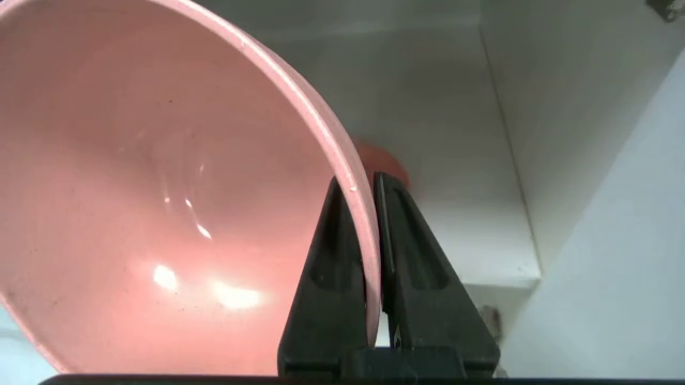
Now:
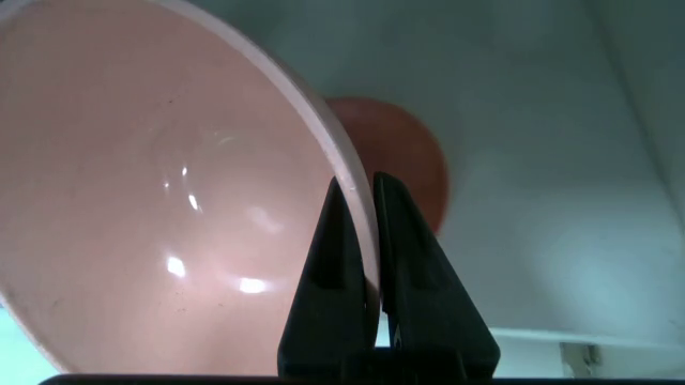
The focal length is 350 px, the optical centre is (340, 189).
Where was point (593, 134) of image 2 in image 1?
[493, 173]
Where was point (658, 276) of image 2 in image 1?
[515, 245]
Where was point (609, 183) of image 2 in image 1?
[498, 199]
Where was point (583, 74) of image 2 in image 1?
[492, 140]
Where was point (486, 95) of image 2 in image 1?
[434, 146]
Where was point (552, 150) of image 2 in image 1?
[470, 180]
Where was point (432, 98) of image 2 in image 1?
[401, 144]
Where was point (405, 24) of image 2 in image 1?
[386, 96]
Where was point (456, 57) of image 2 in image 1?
[418, 121]
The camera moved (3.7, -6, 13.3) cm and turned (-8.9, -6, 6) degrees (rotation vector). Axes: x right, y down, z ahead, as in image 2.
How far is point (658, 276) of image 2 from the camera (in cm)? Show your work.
Same point in image 1: (515, 245)
Lens distortion: small
With the camera's turn undone = (515, 245) rotated by (8.9, 6, -6) degrees = (564, 170)
Parallax in y = 170 − 276 = -106 px
Pixels from centre = 170 − 189 = -19 px
Depth = (focal length × move down − pixels from centre × move ahead) ÷ parallax = (350 × (-6) − (-19) × 13.3) ÷ (-106) = (-2100 − (-252.7)) ÷ (-106) = -1847.3 ÷ (-106) = 17.4 cm
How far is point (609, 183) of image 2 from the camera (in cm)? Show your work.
Same point in image 1: (498, 199)
Lens distortion: small
With the camera's turn undone = (498, 199) rotated by (8.9, 6, -6) degrees = (544, 124)
Parallax in x = 544 − 609 = -65 px
Pixels from centre = 544 − 340 = 204 px
Depth = (focal length × move right − pixels from centre × move ahead) ÷ parallax = (350 × 3.7 − 204 × 13.3) ÷ (-65) = (1295 − 2713.2) ÷ (-65) = -1418.2 ÷ (-65) = 21.8 cm
